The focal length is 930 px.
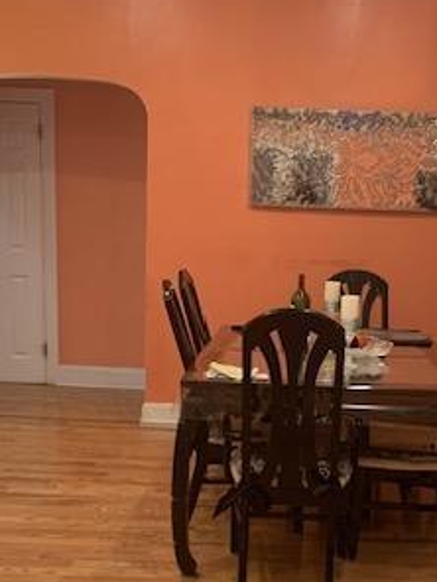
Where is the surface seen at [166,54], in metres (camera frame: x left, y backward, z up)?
(0.29, -5.53, 1.35)

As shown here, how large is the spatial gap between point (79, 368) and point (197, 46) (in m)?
2.55

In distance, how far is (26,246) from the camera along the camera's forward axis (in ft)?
22.5

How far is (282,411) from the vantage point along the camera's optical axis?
309 cm

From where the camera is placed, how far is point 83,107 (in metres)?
6.69

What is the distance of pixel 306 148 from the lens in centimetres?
545

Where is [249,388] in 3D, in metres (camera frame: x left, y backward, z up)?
(-0.10, -3.05, -0.32)

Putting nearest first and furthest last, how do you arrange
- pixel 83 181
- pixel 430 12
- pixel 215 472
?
pixel 215 472
pixel 430 12
pixel 83 181

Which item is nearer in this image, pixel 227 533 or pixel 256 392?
pixel 256 392

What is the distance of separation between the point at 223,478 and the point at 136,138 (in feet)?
10.6

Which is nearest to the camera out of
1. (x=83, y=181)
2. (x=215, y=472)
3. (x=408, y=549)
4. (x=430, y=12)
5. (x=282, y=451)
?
(x=282, y=451)

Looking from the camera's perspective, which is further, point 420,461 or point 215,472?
point 215,472

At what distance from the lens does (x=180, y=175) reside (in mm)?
5569

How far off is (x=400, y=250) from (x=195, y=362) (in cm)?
225

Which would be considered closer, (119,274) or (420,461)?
(420,461)

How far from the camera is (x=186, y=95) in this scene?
5537 mm

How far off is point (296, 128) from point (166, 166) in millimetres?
790

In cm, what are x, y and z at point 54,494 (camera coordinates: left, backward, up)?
(77, -433, -96)

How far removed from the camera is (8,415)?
588cm

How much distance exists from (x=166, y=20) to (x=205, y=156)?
2.57ft

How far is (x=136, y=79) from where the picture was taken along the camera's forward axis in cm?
556

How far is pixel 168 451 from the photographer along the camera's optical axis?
5.11 meters

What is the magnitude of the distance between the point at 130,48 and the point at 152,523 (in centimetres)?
288
